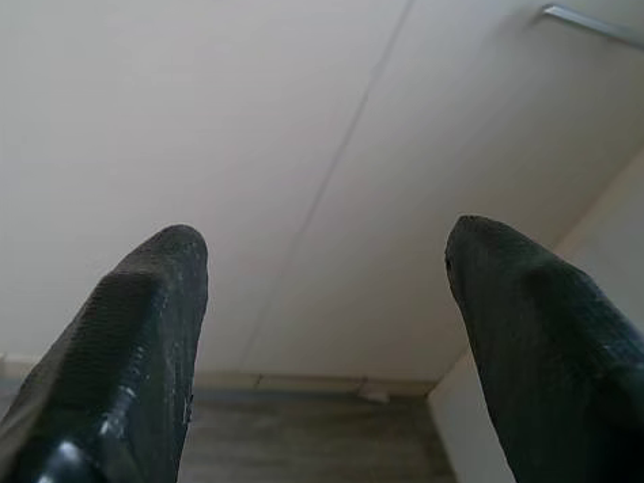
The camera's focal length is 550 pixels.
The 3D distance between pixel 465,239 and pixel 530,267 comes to 21 mm.
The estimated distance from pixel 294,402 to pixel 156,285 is 918 mm.
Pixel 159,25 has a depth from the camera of 499 mm.
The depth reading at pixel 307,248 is 771 mm.
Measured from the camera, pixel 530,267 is 78 mm away.
